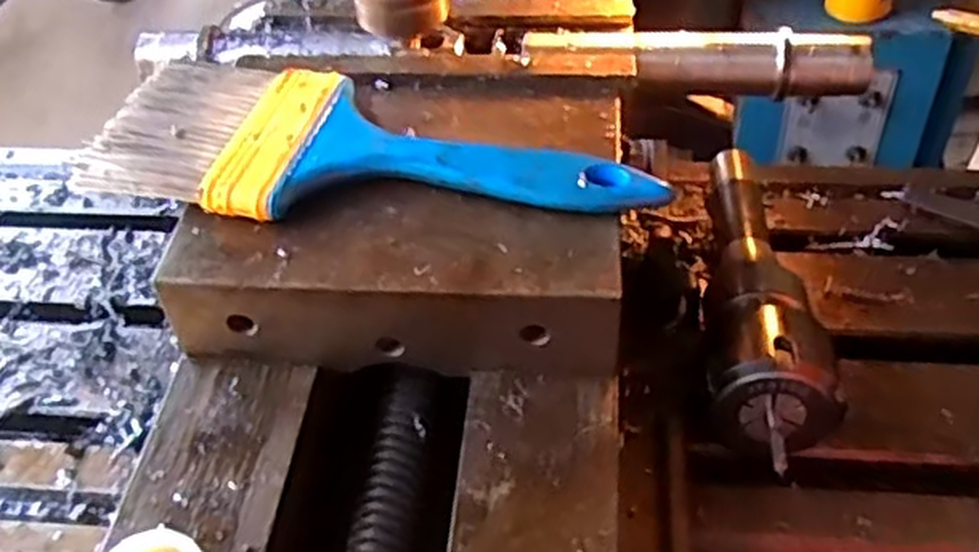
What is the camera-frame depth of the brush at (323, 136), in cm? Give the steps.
Edge pixels: (81, 151), (672, 191)
Real size parallel to the image plane ≈ 21.0 cm
Size in pixels = sqrt((672 - 81)^2 + (191 - 151)^2) = 592 px
Focal length ≈ 900 px
Depth = focal length * real size / size in pixels = 900 * 21.0 / 592 = 31.9 cm
